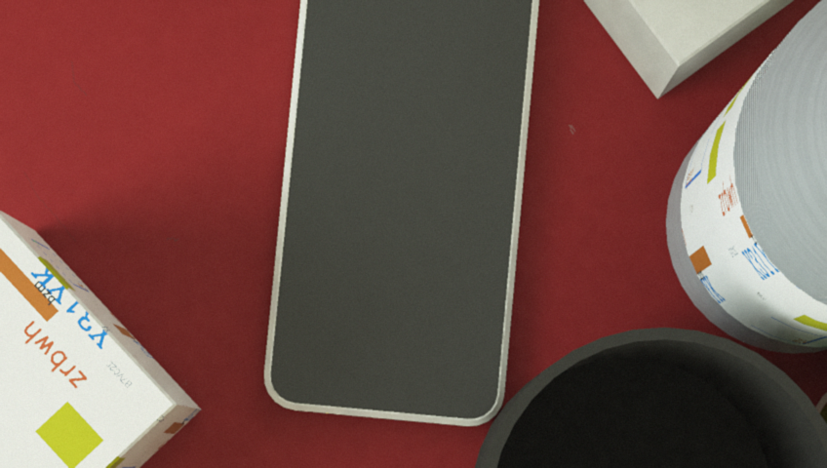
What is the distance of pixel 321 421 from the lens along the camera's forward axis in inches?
26.44

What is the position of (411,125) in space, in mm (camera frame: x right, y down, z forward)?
(-1, -32, 672)

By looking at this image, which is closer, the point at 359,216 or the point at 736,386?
the point at 736,386

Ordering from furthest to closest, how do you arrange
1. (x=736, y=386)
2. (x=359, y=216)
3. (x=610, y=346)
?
(x=359, y=216)
(x=736, y=386)
(x=610, y=346)

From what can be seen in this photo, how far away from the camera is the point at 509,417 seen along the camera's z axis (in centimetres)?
56.2

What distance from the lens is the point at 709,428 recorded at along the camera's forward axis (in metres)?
0.667

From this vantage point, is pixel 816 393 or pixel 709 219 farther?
pixel 816 393

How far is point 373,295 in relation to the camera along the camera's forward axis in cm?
66.7

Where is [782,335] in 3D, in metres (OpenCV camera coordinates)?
(0.100, 0.028, 0.617)

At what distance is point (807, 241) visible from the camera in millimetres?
485

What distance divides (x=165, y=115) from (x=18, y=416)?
117 millimetres

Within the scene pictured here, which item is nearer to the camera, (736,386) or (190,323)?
(736,386)

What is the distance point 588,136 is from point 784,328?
0.355 ft

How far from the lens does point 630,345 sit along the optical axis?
58.5 cm

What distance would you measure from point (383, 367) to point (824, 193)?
0.721 ft

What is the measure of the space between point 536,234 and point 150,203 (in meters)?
0.115

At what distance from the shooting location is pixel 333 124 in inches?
26.46

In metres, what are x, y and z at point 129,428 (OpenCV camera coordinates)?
(-0.076, 0.052, 0.606)

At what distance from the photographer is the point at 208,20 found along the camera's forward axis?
68.4 centimetres

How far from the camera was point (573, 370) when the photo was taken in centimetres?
66.9

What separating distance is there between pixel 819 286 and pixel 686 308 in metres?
0.170

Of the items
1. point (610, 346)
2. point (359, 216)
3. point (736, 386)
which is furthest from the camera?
point (359, 216)
